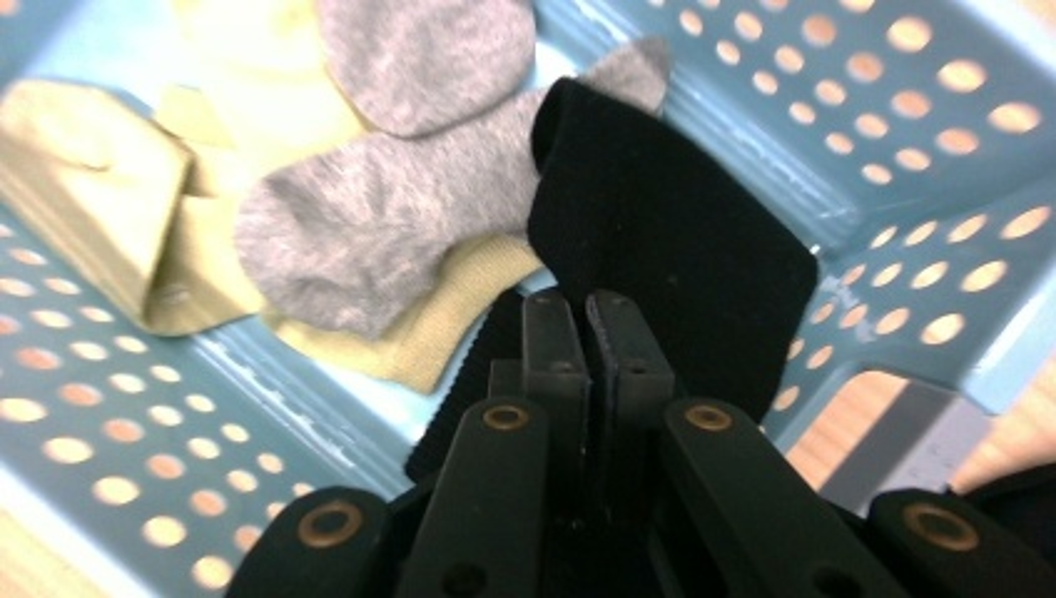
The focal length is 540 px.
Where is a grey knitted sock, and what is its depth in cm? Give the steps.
Pixel: (427, 56)
Edges: (330, 68), (529, 68)
Size in pixels = 529 - 330 = 199 px
Real size: about 6.6 cm
Depth = focal length * real size / size in pixels = 540 * 6.6 / 199 = 17.9 cm
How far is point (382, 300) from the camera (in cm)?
17.0
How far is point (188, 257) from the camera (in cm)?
18.8
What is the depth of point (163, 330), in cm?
18.4
